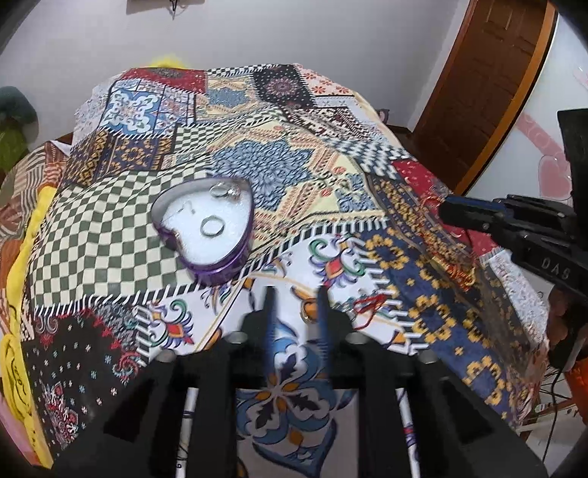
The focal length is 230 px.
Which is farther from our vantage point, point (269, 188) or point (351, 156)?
point (351, 156)

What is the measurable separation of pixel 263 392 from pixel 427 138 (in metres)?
2.223

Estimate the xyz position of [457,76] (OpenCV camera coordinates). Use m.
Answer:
(1.332, -1.325, 1.198)

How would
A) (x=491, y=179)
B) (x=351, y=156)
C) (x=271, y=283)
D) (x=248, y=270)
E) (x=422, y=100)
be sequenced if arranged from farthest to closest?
(x=422, y=100)
(x=491, y=179)
(x=351, y=156)
(x=248, y=270)
(x=271, y=283)

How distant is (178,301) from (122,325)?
2.27 inches

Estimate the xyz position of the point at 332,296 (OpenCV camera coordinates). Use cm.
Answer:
(2.8, 4.1, 16.3)

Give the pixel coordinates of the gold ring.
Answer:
[222,228]

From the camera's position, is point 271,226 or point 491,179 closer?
point 271,226

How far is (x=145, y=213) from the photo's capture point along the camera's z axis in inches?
8.38

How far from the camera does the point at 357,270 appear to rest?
0.179 m

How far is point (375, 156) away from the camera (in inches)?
12.38

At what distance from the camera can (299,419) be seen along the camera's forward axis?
105mm

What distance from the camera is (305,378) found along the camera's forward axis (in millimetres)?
123

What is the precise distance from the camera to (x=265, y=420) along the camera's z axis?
0.344 feet

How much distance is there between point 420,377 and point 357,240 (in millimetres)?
149

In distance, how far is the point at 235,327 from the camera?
0.163 m

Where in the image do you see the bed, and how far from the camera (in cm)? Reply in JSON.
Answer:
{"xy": [108, 232], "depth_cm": 19.1}

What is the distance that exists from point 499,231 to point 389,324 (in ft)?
0.330

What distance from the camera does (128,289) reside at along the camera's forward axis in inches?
6.72
